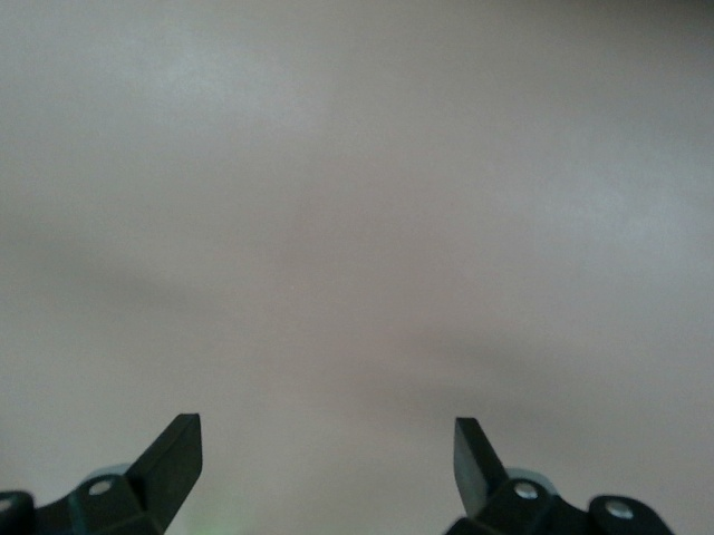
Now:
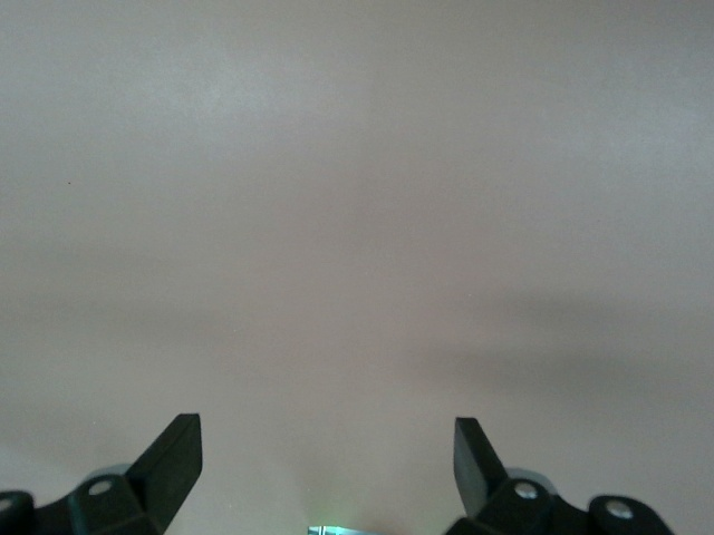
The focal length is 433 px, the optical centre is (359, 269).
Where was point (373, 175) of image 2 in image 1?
[317, 191]
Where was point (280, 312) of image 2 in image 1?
[198, 311]
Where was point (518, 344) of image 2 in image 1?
[430, 384]
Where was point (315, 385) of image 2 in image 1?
[220, 392]
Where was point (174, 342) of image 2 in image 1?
[77, 323]
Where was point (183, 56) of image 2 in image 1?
[144, 29]
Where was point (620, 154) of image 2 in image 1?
[553, 219]
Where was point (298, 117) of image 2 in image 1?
[252, 118]
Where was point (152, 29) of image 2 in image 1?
out of view
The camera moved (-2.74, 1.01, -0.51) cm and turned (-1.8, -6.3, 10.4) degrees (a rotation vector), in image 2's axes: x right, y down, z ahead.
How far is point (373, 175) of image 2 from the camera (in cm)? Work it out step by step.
Same point in image 1: (317, 191)
Lens distortion: small
Without the rotation = (317, 191) rotated by (1.8, 6.3, -10.4) degrees = (350, 182)
Shift in x = 350 - 373 = -23 px
Pixels from centre = 350 - 359 = -9 px
Depth = (focal length * move right - pixels from centre * move ahead) / shift = (433 * (-2.74) - (-9) * (-0.51)) / (-23) = (-1186.42 - 4.59) / (-23) = -1191.01 / (-23) = 51.8 cm
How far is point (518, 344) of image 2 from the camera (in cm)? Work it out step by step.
Same point in image 1: (430, 384)
Lens distortion: small
Without the rotation = (430, 384) rotated by (1.8, 6.3, -10.4) degrees = (498, 353)
Shift in x = 498 - 518 = -20 px
Pixels from centre = 498 - 359 = 139 px
Depth = (focal length * move right - pixels from centre * move ahead) / shift = (433 * (-2.74) - 139 * (-0.51)) / (-20) = (-1186.42 - (-70.89)) / (-20) = -1115.53 / (-20) = 55.8 cm
